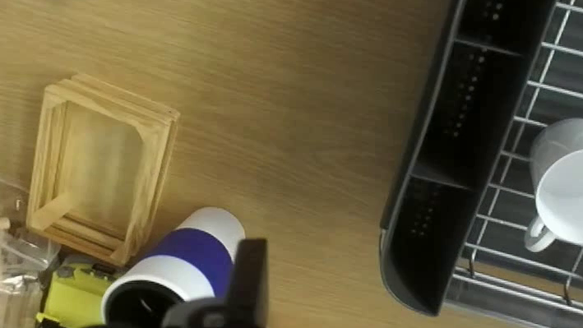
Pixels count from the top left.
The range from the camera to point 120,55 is 601 millimetres.
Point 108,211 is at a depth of 670 millimetres.
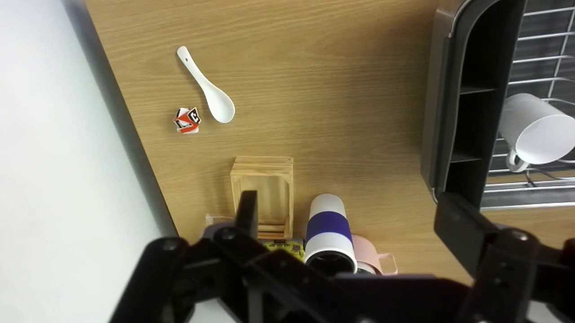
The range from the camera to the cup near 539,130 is 425 millimetres.
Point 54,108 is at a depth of 550 millimetres.
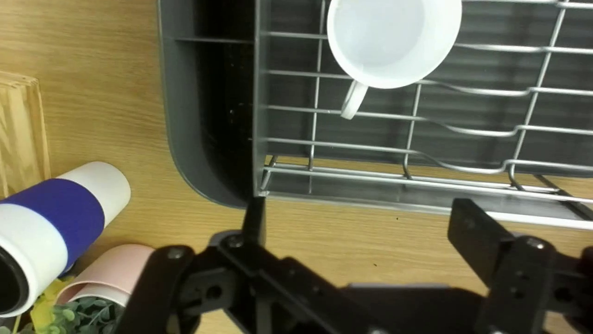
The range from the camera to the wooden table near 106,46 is 351 millimetres.
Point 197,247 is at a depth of 439 millimetres.
